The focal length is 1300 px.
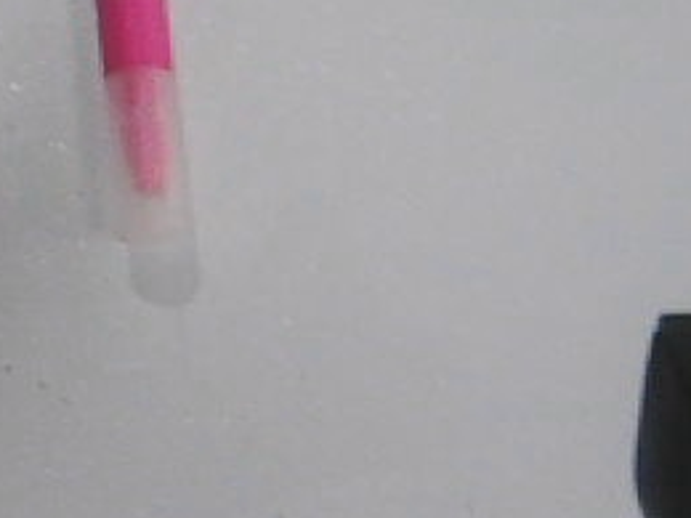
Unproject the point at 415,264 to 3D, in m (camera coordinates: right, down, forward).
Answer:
(0.015, 0.001, 0.288)

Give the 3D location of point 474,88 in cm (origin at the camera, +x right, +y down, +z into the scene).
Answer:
(2.9, -3.8, 29.4)

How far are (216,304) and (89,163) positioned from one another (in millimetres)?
41

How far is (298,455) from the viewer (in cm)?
28.0

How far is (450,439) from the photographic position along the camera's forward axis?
28.5 cm

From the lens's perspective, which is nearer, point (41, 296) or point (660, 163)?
point (41, 296)

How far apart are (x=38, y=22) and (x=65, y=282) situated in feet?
0.19

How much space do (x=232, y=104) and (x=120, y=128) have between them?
2.5 centimetres

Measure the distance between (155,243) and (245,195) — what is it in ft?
0.07

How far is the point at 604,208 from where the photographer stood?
29.5 centimetres

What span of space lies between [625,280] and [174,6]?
0.387 feet

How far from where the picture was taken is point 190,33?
0.29 meters

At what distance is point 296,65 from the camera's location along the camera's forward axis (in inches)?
11.40

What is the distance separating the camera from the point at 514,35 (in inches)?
11.70

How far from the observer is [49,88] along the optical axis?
0.28 metres

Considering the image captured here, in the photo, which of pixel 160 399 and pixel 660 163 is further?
pixel 660 163

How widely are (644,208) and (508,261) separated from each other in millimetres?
34

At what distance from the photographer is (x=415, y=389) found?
28.5 cm

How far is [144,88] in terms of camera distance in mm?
275

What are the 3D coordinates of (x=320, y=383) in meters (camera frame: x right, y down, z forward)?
(-0.005, 0.026, 0.282)
